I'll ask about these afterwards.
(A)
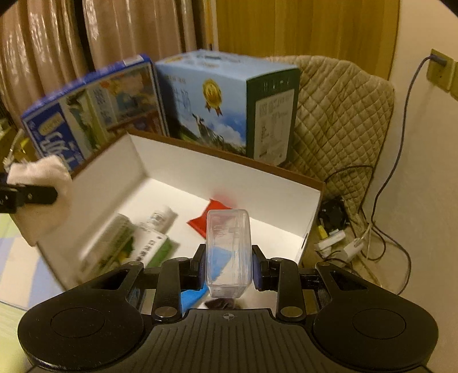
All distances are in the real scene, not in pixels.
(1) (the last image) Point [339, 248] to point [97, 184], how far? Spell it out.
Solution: fifty-eight centimetres
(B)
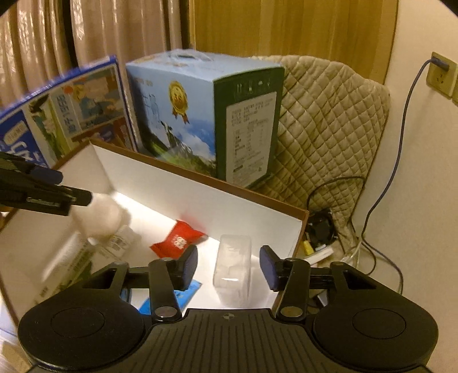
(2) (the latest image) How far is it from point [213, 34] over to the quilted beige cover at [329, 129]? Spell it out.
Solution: twenty-nine centimetres
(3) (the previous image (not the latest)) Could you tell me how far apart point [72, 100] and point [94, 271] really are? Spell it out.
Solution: twenty-five centimetres
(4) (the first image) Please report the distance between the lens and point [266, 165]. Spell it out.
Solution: twenty-one centimetres
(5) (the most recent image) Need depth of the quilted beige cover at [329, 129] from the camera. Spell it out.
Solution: thirty-nine centimetres
